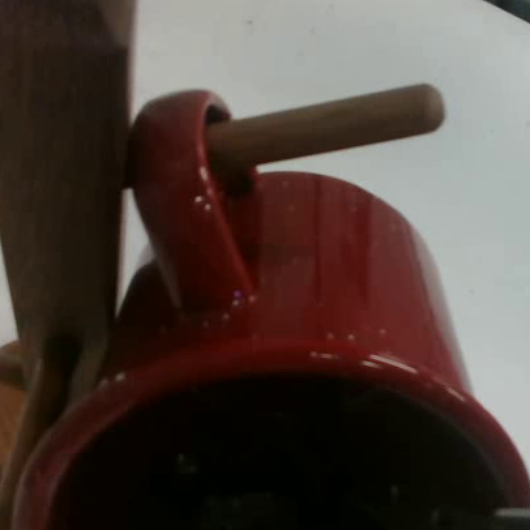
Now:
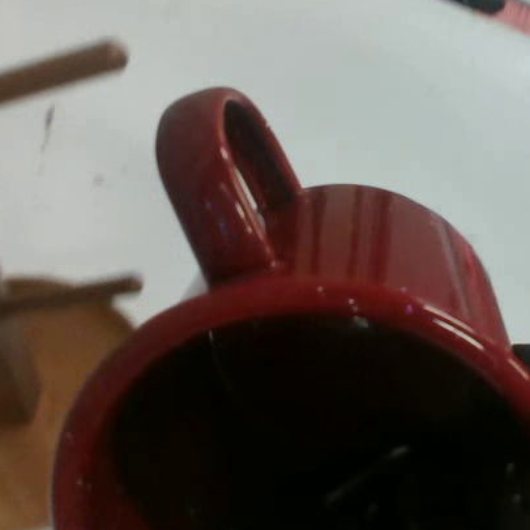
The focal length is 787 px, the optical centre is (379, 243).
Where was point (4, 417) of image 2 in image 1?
hidden
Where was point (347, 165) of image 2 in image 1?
[442, 204]
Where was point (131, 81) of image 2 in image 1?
hidden
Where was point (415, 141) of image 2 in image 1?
[514, 182]
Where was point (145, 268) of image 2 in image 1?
hidden
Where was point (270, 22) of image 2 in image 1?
[359, 38]
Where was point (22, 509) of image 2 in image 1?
out of view
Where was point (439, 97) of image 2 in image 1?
out of view
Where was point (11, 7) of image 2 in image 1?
hidden
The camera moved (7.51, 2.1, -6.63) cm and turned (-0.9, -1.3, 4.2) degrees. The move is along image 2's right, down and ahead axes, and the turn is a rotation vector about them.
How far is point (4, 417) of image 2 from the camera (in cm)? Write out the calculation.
Same point in image 1: hidden, so can't triangulate
Estimated depth: about 42.2 cm
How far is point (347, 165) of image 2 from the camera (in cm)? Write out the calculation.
Same point in image 1: (442, 204)
Lens distortion: small
With the camera's turn undone = (442, 204) rotated by (0.9, 1.3, -4.2) degrees = (457, 186)
Shift in x = 457 - 347 = 110 px
Pixels from centre = 457 - 379 = 78 px
Depth = (focal length * move right - pixels from centre * move ahead) / shift = (787 * 7.51 - 78 * (-6.63)) / 110 = (5910.37 - (-517.14)) / 110 = 6427.51 / 110 = 58.4 cm
